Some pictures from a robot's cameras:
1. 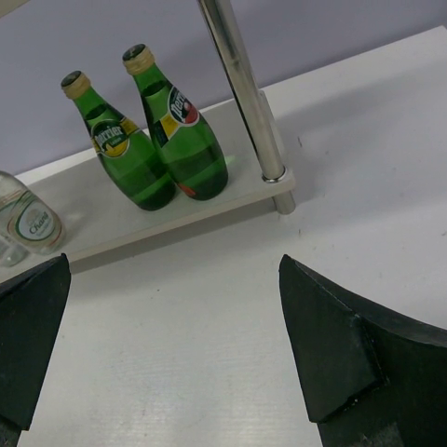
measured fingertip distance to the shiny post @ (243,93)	24.1cm.
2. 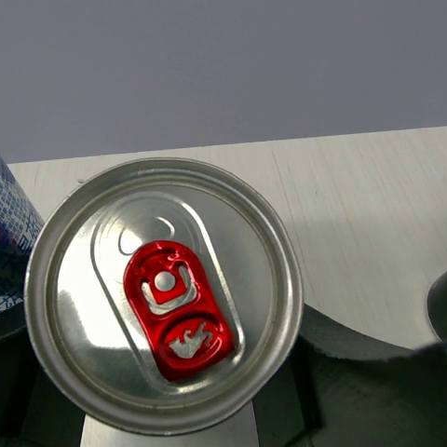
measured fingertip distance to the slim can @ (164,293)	7.3cm.
